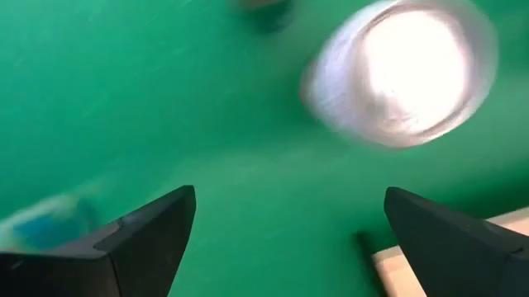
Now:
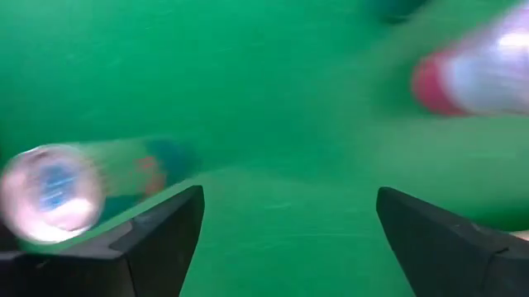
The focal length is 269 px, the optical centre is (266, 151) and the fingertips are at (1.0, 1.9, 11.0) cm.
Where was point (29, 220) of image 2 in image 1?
out of view
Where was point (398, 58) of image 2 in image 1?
[282, 71]
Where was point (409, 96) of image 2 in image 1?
[301, 107]
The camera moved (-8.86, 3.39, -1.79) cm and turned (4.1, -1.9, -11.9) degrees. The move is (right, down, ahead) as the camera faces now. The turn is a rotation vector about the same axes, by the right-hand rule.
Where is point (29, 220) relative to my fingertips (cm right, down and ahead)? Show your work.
In image 1: out of view, so can't triangulate
Depth by eye ≈ 14.6 cm
Right of the camera ≈ -13.1 cm
Down from the camera ≈ 3.8 cm
Offset = (right, down, depth) - fingertips = (-13.1, 3.8, 14.6) - (1.0, 1.9, 11.0) = (-14.1, 1.9, 3.6) cm
Between the fingers? no
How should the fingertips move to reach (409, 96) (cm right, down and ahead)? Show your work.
In image 1: (301, 107)
Lens distortion: small
With the camera's turn undone = (301, 107) rotated by (-4.1, 1.9, 11.9) degrees = (316, 135)
Parallax in x = 316 - 409 = -93 px
Pixels from centre = 316 - 266 = 50 px
Depth = (focal length · move right - pixels from centre · move ahead) / parallax = (269 · (-8.86) - 50 · (-1.79)) / (-93) = (-2383.34 - (-89.5)) / (-93) = -2293.84 / (-93) = 24.7 cm
Right of the camera = (x - centre x) · depth / focal length = (409 - 266) · 24.7 / 269 = 13.1 cm
Down from the camera = (y - centre y) · depth / focal length = (96 - 151) · 24.7 / 269 = -5.1 cm
Offset = (right, down, depth) - fingertips = (13.1, -5.1, 24.7) - (1.0, 1.9, 11.0) = (12.1, -7.0, 13.7) cm
Between the fingers? no
